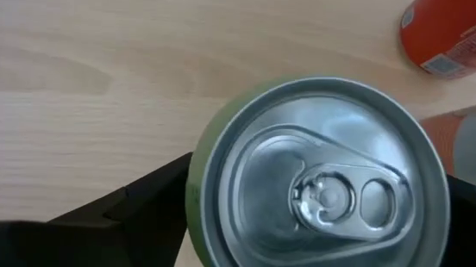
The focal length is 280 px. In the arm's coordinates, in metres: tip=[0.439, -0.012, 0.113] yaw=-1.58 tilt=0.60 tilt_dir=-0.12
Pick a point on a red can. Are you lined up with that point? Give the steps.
Red can: pixel (472, 20)
Where the gripper would land if it went straight down: (292, 161)
Error right in the image: about 0.101 m
Error up in the image: about 0.076 m
Image right, in the arm's axes = (cos(yaw), sin(yaw)) = (cos(-1.58), sin(-1.58)) = (-0.009, -1.000)
Image up, in the arm's axes = (-sin(yaw), cos(yaw)) = (1.000, -0.009)
Move = error right * image right + error up * image up = 0.101 * (-0.009, -1.000) + 0.076 * (1.000, -0.009) = (0.075, -0.102) m
Goal = tip + move = (0.439, -0.012) + (0.075, -0.102) = (0.514, -0.114) m
Length of the move = sqrt(0.075^2 + (-0.102)^2) = 0.127 m
Lined up (within 0.02 m)? 0.127 >= 0.02, so no
